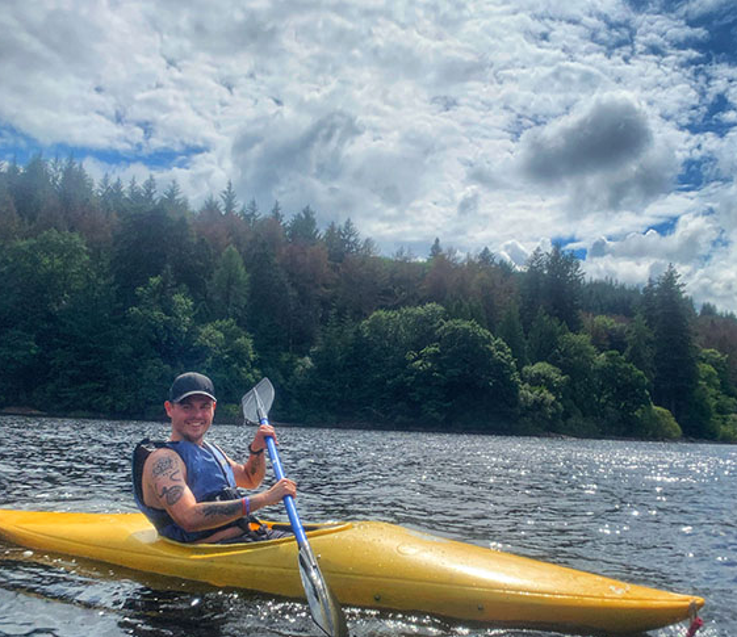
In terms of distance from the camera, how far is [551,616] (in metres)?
4.50

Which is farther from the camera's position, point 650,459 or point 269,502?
point 650,459

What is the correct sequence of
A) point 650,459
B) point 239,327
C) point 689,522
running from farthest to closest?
1. point 239,327
2. point 650,459
3. point 689,522

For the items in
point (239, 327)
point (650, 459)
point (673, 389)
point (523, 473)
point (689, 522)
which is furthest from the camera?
point (673, 389)

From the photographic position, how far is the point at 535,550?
7292 mm

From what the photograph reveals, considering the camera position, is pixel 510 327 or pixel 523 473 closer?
pixel 523 473

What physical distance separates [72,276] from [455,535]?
1906 inches

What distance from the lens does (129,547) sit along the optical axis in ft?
19.1

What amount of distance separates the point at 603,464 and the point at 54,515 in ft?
66.1

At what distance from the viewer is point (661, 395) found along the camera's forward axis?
222ft

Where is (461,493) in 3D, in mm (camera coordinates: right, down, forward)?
(1825, 3418, 12137)

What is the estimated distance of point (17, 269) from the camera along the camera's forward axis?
47.3m

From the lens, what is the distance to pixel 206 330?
47732mm

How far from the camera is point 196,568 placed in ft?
17.5

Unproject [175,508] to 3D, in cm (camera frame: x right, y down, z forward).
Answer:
(-159, 157, 516)

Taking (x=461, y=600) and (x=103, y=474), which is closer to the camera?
(x=461, y=600)

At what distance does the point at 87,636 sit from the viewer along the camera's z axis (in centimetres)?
428

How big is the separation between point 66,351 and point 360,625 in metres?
45.8

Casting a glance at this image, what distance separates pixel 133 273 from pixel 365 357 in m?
20.9

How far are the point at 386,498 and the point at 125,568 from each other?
5.77 m

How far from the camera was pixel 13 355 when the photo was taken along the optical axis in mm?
43202

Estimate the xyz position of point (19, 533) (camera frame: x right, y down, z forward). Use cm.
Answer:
(-357, 220, 642)

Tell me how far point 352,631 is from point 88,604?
210 cm
